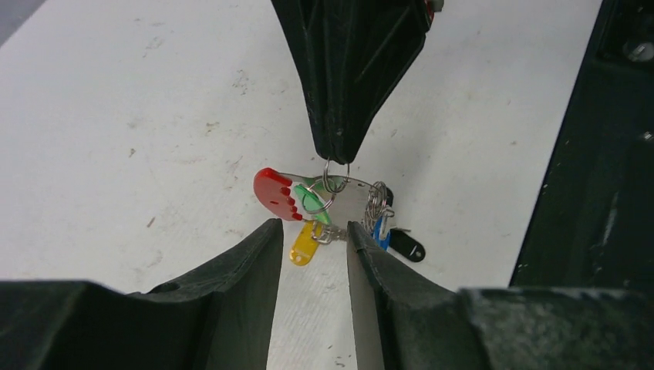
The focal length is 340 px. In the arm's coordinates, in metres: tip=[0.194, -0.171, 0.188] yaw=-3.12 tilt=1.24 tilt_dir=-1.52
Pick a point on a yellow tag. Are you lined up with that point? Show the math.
Yellow tag: at (305, 246)
Where the gripper would land, going straight down: (334, 273)
Error right in the image ~ -0.027 m
Error up in the image ~ 0.026 m
Image right, in the arm's axes = (cos(yaw), sin(yaw)) = (cos(-3.12), sin(-3.12)) = (-1.000, -0.022)
Image up, in the arm's axes = (-sin(yaw), cos(yaw)) = (0.022, -1.000)
Move = error right * image right + error up * image up = -0.027 * (-1.000, -0.022) + 0.026 * (0.022, -1.000) = (0.028, -0.025) m
Target = tip + move = (0.194, -0.171) + (0.028, -0.025) = (0.222, -0.196) m
Length of the move = sqrt(0.028**2 + (-0.025)**2) = 0.038 m
Lined up (within 0.02 m)? 0.038 >= 0.02, so no
